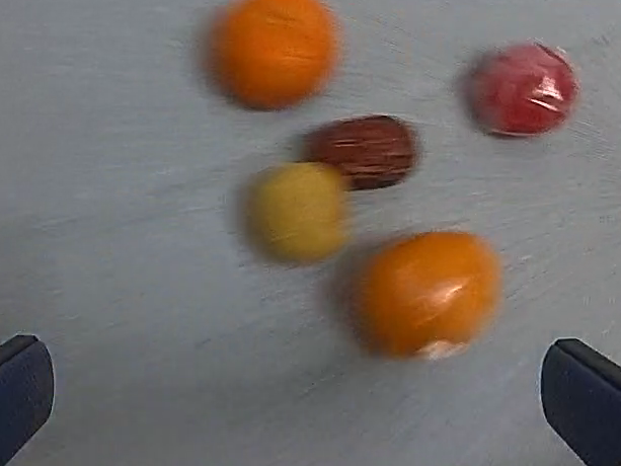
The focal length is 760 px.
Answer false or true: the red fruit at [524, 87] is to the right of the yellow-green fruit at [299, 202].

True.

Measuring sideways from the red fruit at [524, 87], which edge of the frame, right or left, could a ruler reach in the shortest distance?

Right.

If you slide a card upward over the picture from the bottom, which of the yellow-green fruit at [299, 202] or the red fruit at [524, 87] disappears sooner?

The yellow-green fruit.

